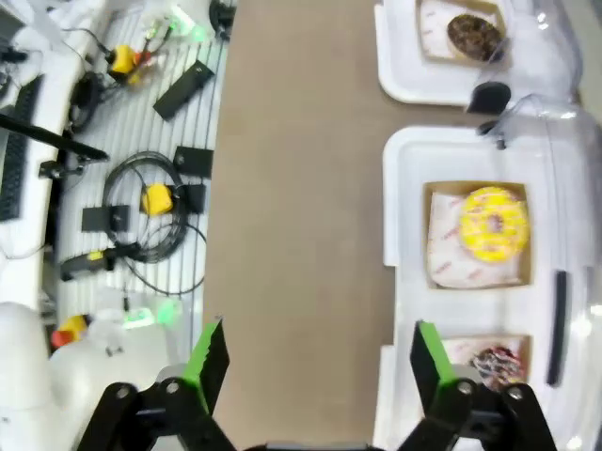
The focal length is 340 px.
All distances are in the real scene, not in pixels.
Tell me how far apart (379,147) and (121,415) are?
43.1 cm

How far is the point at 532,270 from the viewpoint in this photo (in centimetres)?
35.4

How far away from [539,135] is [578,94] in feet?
0.338

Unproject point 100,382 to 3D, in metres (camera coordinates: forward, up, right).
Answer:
(0.412, -0.221, -0.295)

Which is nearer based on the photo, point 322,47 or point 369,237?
point 369,237

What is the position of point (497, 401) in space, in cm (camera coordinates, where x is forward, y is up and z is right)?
(8.3, -5.1, 6.0)

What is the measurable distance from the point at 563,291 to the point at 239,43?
56.0 centimetres

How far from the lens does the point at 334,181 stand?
45.2cm

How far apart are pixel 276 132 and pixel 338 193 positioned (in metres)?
0.126

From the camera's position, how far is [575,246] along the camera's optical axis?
1.204 ft

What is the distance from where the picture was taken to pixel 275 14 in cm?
50.2

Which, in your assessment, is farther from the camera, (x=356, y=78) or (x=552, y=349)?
(x=356, y=78)

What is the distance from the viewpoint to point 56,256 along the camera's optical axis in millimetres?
704

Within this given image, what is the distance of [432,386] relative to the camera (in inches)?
4.06

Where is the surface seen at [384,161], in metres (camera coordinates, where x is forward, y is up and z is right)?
(0.414, 0.089, 0.104)

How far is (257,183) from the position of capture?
47.3 cm

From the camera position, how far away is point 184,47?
0.691 metres

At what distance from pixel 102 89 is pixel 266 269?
0.635 metres

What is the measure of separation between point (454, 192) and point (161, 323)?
56.2 centimetres

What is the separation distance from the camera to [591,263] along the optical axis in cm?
34.8

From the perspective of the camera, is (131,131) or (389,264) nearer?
(389,264)

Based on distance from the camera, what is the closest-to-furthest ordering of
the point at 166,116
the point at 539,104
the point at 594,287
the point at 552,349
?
1. the point at 552,349
2. the point at 594,287
3. the point at 539,104
4. the point at 166,116

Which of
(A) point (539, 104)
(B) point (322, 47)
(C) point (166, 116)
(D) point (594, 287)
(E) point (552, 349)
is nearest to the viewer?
(E) point (552, 349)
